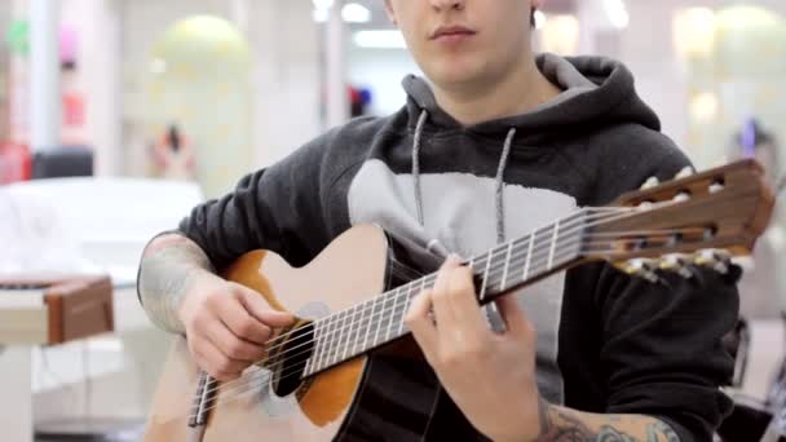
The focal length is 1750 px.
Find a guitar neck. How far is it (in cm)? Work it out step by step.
Pixel: (488, 286)
Edges: (304, 371), (583, 231)
Apparent size = sqrt((583 - 304)^2 + (371 - 231)^2) = 312 px
Real size: about 34.7 cm
Distance from the camera = focal length * real size / apparent size = 1750 * 34.7 / 312 = 194.6 cm
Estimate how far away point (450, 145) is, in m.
2.36
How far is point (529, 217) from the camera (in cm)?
222.6
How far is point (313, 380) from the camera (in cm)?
220.3
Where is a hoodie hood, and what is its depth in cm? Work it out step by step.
Pixel: (570, 107)
Edges: (407, 107), (637, 94)
Apparent size = sqrt((637 - 407)^2 + (107 - 94)^2) = 230 px
Real size: about 29.8 cm
Distance from the camera = focal length * real size / apparent size = 1750 * 29.8 / 230 = 226.7 cm
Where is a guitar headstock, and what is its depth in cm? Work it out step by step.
Pixel: (683, 221)
Edges: (583, 248), (772, 197)
Apparent size = sqrt((772 - 583)^2 + (248 - 197)^2) = 196 px
Real size: about 19.9 cm
Distance from the camera = focal length * real size / apparent size = 1750 * 19.9 / 196 = 177.7 cm
